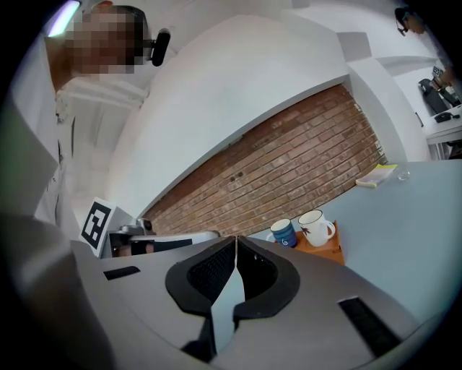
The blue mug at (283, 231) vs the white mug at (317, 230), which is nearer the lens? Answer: the white mug
